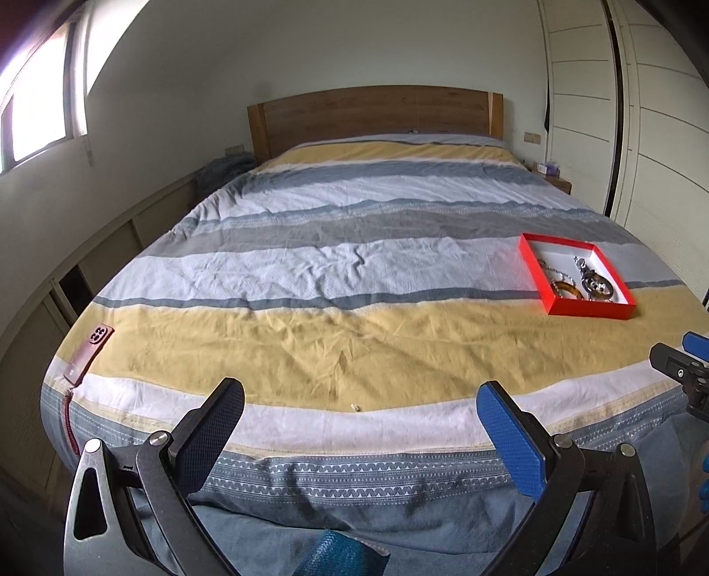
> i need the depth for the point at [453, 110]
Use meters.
1.499 m.
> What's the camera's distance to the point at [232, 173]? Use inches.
63.0 in.
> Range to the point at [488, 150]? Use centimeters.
134.1 cm.
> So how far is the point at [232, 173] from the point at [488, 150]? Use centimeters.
168.4 cm.
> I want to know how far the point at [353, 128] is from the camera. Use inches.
63.6 in.
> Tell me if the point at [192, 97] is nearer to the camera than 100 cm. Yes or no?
No.
